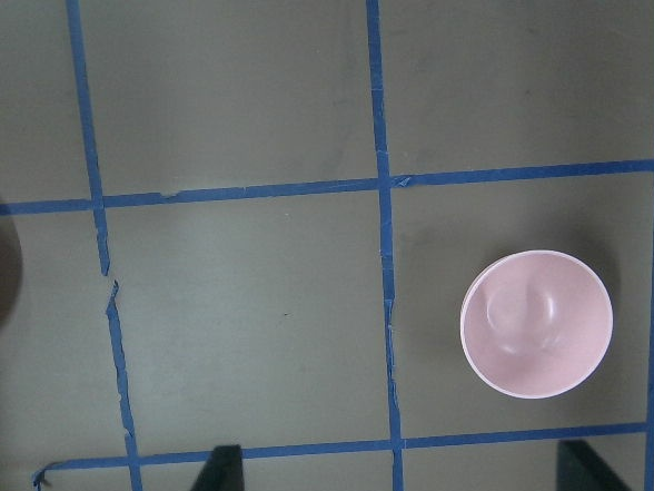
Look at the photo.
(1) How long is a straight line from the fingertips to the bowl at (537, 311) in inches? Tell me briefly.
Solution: About 12.8 inches straight-line.
